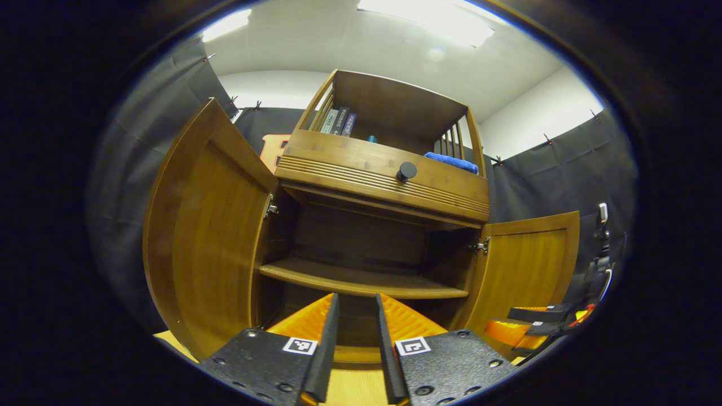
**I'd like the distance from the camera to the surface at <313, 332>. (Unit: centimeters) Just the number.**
6.4

